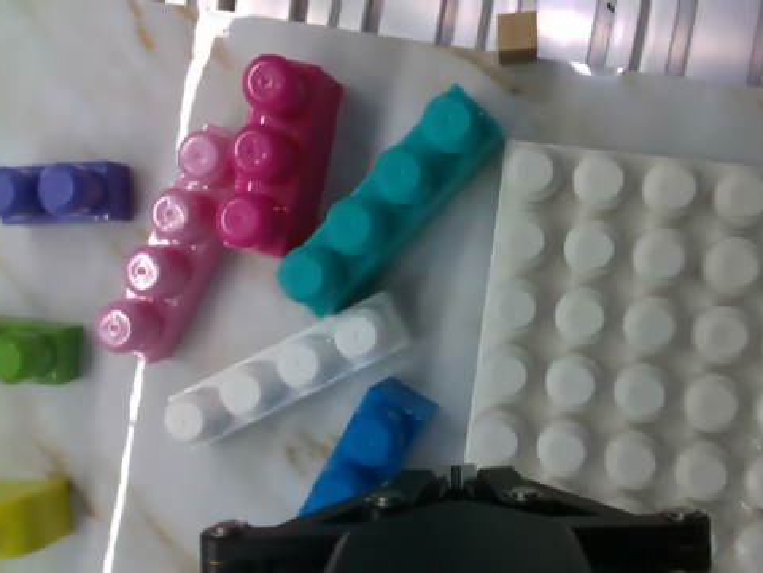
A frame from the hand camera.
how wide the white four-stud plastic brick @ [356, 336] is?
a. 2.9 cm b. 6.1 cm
a. 2.9 cm
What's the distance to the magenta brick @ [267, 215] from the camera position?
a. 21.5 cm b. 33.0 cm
b. 33.0 cm
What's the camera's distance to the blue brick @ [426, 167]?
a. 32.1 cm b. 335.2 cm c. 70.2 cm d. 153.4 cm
a. 32.1 cm
